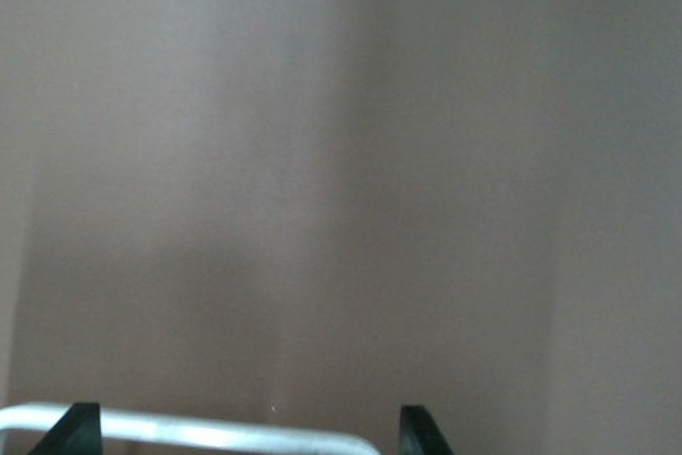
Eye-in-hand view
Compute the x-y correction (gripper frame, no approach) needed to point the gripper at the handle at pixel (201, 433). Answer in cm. Move the gripper 2.3cm to the left and 2.2cm down.
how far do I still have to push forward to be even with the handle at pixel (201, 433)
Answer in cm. Something like 4.5cm.
